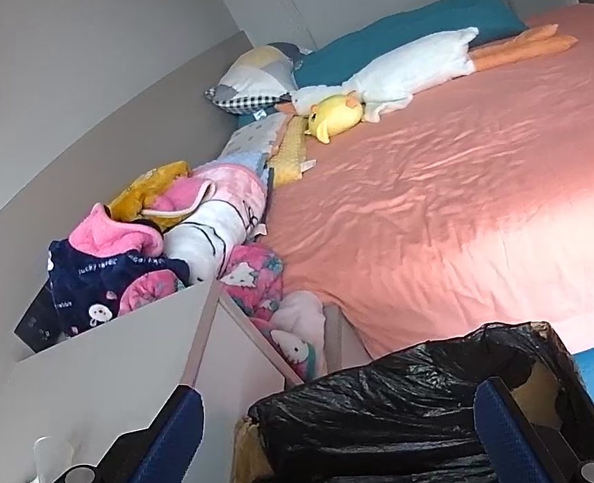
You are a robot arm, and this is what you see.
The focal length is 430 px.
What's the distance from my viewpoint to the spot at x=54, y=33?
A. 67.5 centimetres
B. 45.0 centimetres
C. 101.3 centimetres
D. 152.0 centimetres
C
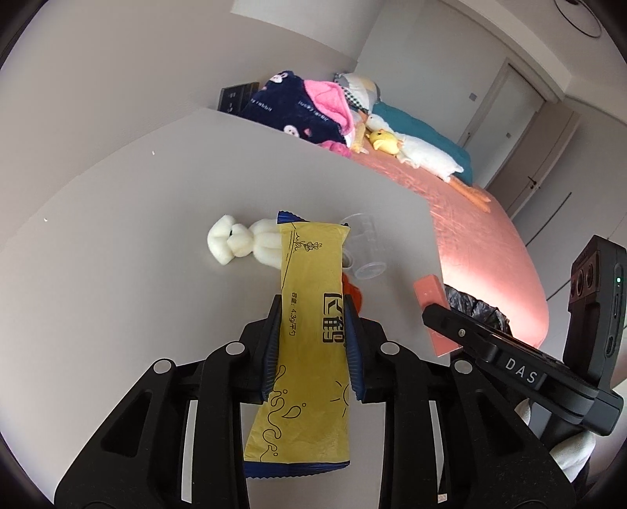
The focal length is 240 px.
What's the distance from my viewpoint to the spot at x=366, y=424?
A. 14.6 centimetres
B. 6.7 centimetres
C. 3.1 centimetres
A
